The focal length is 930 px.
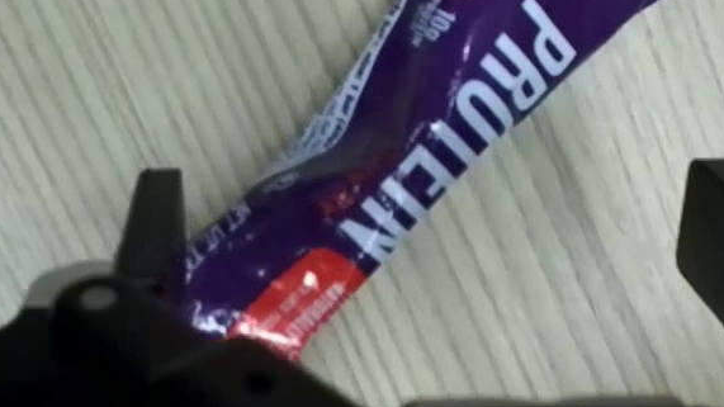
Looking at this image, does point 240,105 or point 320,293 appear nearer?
point 320,293

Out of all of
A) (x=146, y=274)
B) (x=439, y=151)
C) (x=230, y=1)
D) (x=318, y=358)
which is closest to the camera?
(x=146, y=274)

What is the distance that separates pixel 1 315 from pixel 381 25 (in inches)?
4.18

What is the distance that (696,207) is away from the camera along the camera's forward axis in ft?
0.535

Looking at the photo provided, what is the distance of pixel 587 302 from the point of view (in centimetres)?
21.5

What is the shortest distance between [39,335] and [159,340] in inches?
0.80

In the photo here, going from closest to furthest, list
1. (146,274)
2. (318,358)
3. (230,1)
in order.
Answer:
1. (146,274)
2. (230,1)
3. (318,358)

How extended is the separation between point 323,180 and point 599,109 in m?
0.068

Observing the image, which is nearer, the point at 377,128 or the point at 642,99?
the point at 377,128

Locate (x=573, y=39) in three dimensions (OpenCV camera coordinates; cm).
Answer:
(4.0, -3.1, 18.0)

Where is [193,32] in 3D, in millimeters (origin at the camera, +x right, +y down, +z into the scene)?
(-36, -36, 193)

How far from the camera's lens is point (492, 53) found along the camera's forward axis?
170 millimetres

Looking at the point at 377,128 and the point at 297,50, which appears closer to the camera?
the point at 377,128

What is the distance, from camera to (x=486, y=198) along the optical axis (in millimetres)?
207

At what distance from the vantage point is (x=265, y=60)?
0.196 metres

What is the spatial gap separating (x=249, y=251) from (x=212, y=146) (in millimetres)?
36

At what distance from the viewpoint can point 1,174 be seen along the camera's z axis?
0.645 ft

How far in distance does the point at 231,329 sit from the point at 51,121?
0.206 feet

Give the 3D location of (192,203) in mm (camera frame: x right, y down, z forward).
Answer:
(-37, 0, 202)

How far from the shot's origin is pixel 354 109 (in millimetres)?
184

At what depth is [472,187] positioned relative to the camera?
207 mm

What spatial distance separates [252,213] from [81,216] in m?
0.048

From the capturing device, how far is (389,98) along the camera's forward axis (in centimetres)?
17.6
